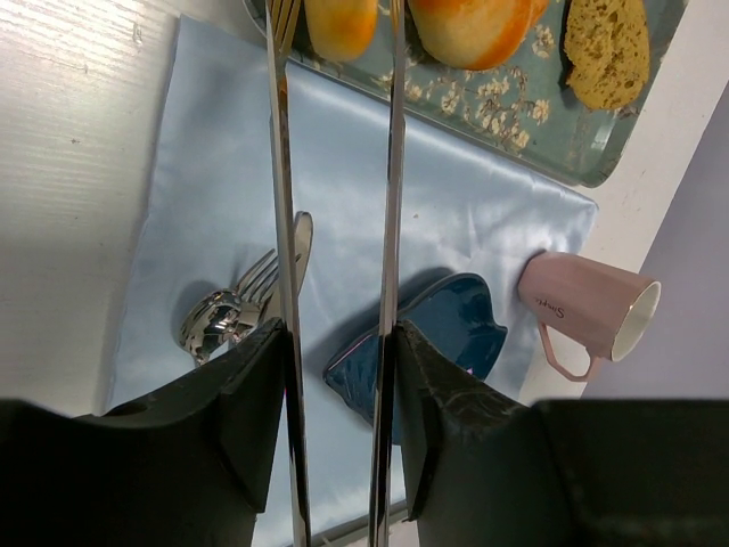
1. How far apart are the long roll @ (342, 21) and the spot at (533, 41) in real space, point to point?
209 millimetres.
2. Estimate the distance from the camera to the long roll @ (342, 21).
193 millimetres.
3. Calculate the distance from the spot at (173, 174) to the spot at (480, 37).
178 millimetres.
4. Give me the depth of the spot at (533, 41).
334 millimetres.
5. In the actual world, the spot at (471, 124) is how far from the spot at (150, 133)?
224 millimetres.
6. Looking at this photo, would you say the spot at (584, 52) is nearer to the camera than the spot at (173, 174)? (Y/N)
N.
